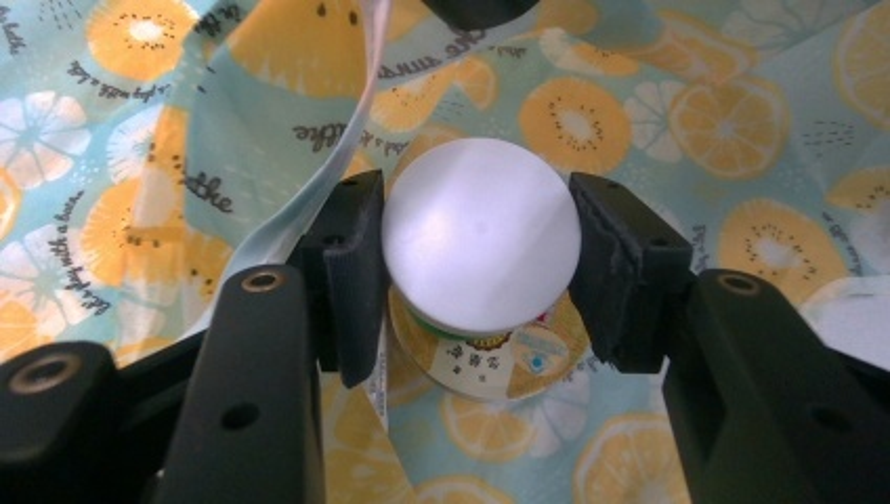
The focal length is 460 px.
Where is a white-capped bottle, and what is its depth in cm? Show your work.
Pixel: (479, 236)
Edges: (385, 237), (580, 237)
Apparent span = 580 - 385 = 195 px
Actual span ~ 3.7 cm
Distance = focal length * actual span / apparent span = 460 * 3.7 / 195 = 8.7 cm
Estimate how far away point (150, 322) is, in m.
0.162
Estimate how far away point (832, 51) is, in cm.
17.3
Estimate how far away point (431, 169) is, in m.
0.091
